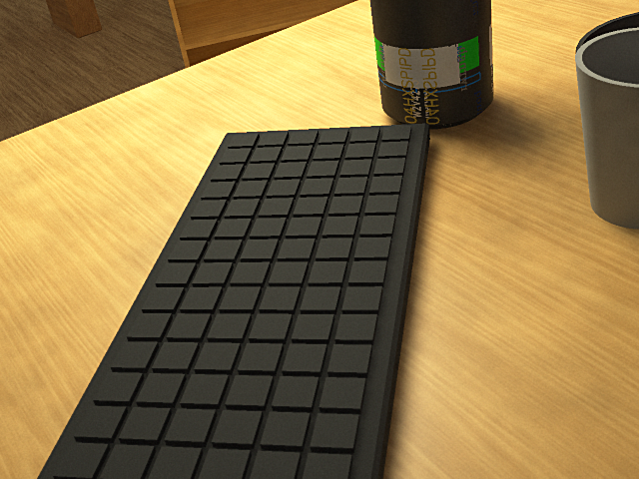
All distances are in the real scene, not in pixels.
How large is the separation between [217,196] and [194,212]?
0.70 inches

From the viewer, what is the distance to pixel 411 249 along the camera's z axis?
1.307 ft

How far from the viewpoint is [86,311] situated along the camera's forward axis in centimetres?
41.2

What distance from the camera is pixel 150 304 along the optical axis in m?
0.381

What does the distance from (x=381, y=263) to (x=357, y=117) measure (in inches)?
7.38

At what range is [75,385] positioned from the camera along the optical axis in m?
0.368

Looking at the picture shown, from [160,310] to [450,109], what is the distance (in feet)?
0.743

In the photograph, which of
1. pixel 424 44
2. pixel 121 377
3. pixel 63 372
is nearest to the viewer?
pixel 121 377

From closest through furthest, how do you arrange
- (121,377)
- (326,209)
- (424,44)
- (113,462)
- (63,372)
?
(113,462) < (121,377) < (63,372) < (326,209) < (424,44)

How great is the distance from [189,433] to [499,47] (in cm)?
40.5

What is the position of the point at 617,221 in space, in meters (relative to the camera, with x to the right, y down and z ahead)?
(0.147, -0.009, 0.404)

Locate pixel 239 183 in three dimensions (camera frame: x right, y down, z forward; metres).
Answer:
(-0.046, -0.032, 0.467)

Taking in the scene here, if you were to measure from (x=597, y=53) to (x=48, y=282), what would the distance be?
306 mm

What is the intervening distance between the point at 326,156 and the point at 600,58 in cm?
15.7

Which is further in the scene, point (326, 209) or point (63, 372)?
point (326, 209)

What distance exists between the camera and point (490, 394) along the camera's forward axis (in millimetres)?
328

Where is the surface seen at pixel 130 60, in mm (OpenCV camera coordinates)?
(-614, -582, 2654)

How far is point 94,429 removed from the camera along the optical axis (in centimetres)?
32.0

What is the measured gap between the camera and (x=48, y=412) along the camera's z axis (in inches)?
14.04

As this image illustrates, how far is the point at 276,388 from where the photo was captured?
1.077 feet

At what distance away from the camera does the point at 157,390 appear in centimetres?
33.3

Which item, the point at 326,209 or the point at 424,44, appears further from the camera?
the point at 424,44

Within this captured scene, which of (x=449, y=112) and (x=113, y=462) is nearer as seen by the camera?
(x=113, y=462)
